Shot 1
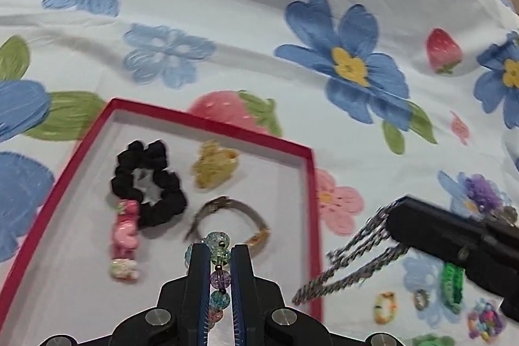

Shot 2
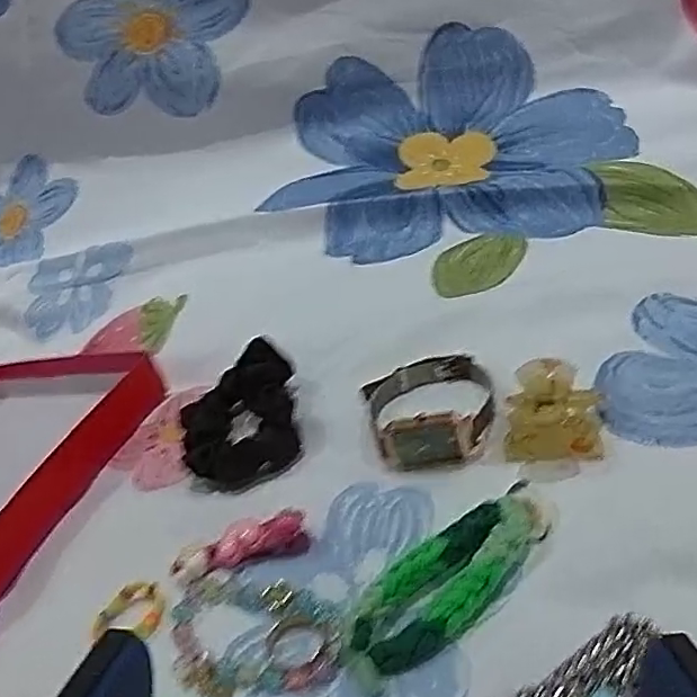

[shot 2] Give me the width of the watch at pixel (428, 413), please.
about 55 mm
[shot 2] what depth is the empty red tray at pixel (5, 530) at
about 295 mm
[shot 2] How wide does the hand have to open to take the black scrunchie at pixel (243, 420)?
about 64 mm
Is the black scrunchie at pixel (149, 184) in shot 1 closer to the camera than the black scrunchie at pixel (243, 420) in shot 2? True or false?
true
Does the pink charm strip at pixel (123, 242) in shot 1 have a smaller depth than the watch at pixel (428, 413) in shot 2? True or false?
true
